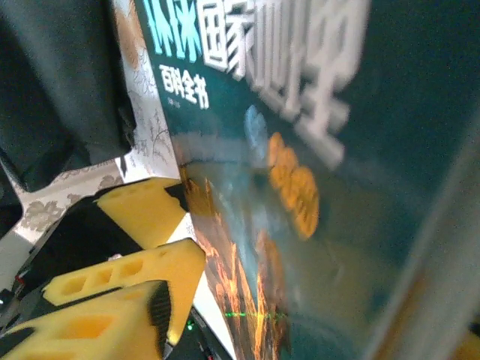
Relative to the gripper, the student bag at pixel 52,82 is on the left.
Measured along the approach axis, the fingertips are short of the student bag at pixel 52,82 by 0.145 m.
